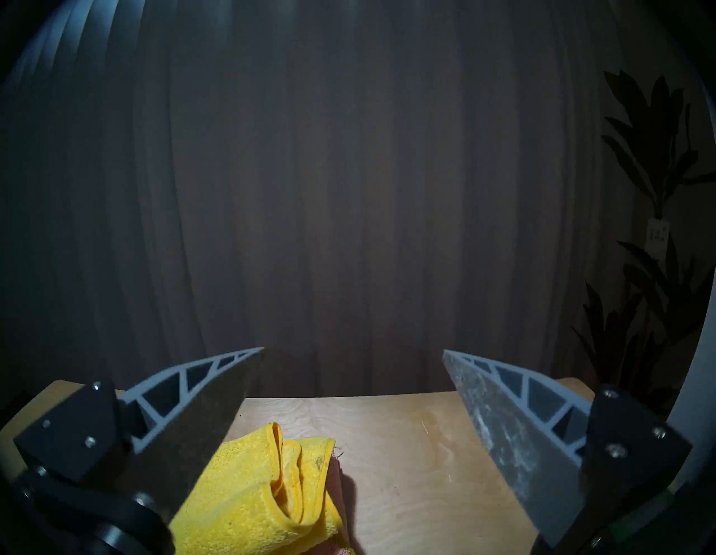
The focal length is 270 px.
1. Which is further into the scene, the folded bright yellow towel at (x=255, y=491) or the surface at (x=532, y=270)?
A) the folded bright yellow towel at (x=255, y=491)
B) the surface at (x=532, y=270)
B)
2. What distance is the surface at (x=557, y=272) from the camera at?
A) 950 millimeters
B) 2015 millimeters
A)
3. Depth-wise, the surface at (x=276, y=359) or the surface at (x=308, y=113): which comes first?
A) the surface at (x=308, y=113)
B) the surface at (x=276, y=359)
A)
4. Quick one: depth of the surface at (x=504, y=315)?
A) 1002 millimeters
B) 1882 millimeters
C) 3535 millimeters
A)
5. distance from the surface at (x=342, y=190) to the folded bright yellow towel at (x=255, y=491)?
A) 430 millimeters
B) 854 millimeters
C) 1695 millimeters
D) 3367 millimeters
B)
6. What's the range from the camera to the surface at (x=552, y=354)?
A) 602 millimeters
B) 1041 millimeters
B)
